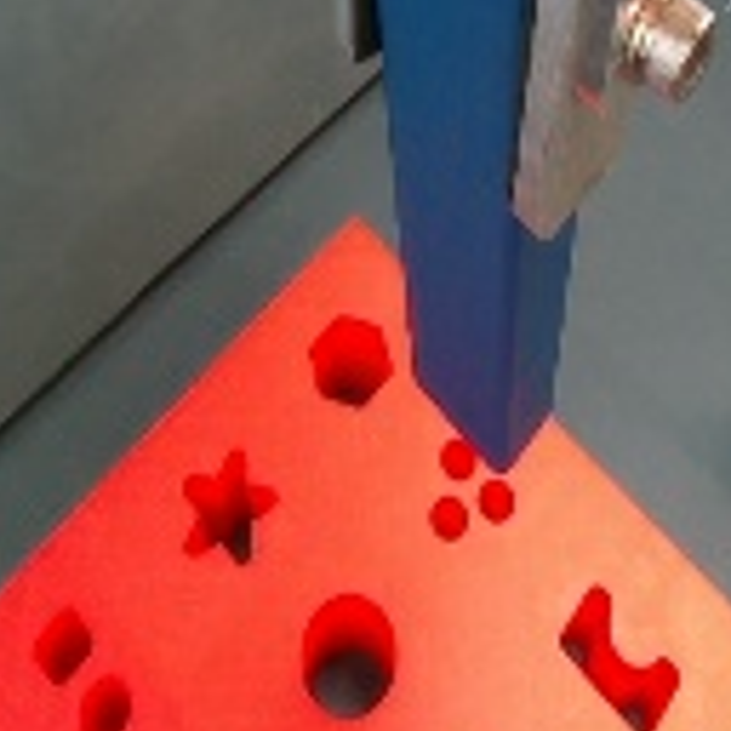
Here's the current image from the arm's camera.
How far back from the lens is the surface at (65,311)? The surface at (65,311) sits about 42.9 cm away.
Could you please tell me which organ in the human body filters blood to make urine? The kidney
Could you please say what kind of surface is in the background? A plain grey surface
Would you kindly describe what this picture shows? A blue bar with a pointed end, next to a metal piece with a screw, is over a red board with holes of various shapes, including a star and a circle.
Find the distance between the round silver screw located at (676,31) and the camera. About 11.4 cm.
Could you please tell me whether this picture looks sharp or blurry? Somewhat blurry and low-resolution
